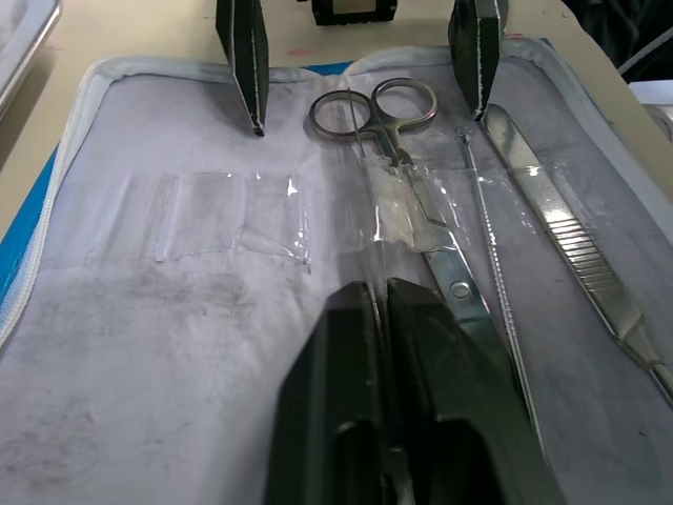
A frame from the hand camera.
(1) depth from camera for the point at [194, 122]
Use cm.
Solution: Roughly 14.4 centimeters
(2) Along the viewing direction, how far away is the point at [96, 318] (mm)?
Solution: Roughly 98 millimeters
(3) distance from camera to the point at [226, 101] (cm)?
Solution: Roughly 15.1 centimeters
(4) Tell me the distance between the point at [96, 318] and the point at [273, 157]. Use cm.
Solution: Roughly 7.1 centimeters
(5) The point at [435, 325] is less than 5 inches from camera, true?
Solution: Yep
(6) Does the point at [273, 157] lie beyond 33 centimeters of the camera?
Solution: Nope
